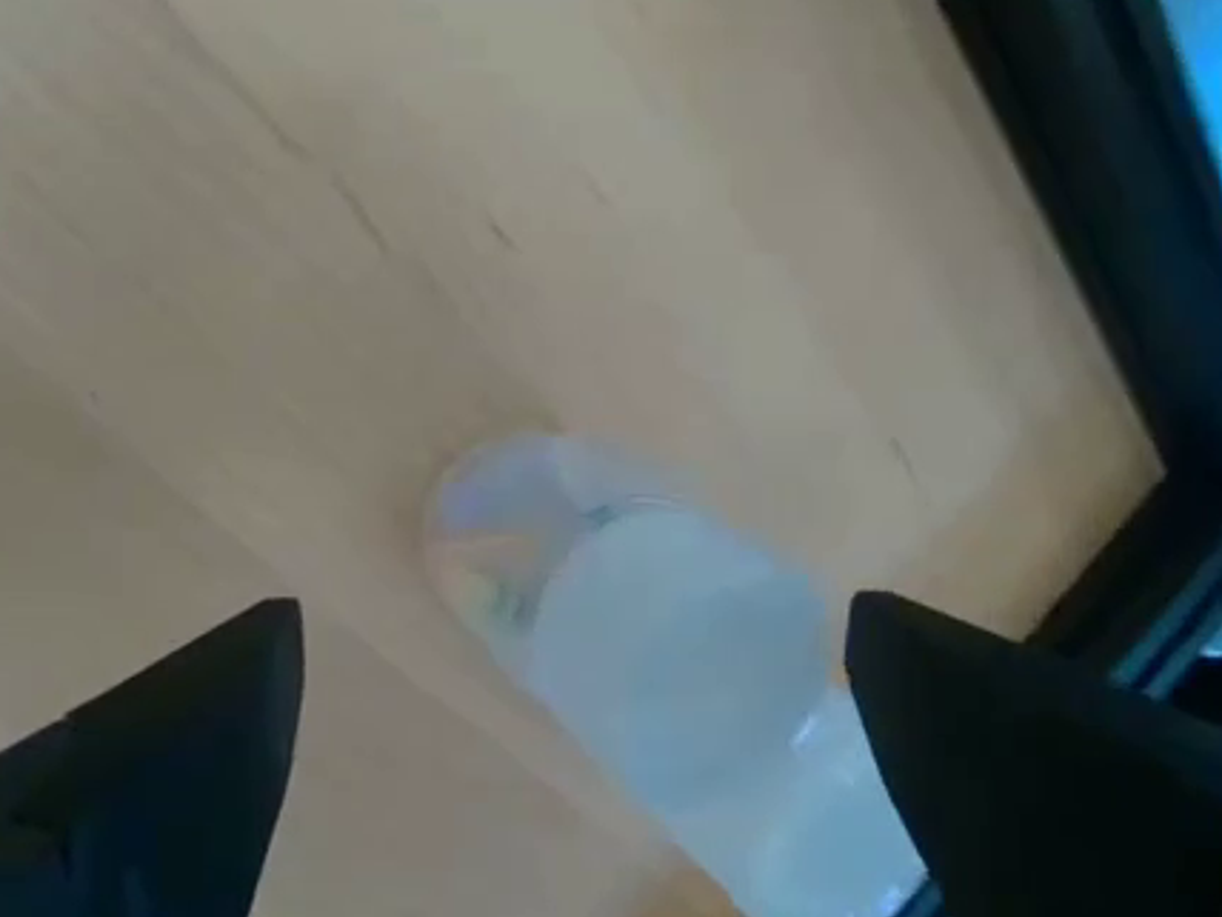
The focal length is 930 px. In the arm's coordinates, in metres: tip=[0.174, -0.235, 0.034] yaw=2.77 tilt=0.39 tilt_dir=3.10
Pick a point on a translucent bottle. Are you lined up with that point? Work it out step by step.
Translucent bottle: at (675, 707)
Going straight down, the gripper lands at: (575, 653)
Gap right in the image ≈ 0.008 m
Gap up in the image ≈ -0.004 m
Image right, in the arm's axes = (cos(yaw), sin(yaw)) = (cos(2.77), sin(2.77)) = (-0.932, 0.363)
Image up, in the arm's axes = (-sin(yaw), cos(yaw)) = (-0.363, -0.932)
Move = gap right × image right + gap up × image up = 0.008 × (-0.932, 0.363) + (-0.004) × (-0.363, -0.932) = (-0.006, 0.007) m
Target = tip + move = (0.174, -0.235) + (-0.006, 0.007) = (0.168, -0.228) m
Distance to move = √((-0.006)² + 0.007²) = 0.009 m
Lined up (within 0.02 m)? 0.009 < 0.02, so yes
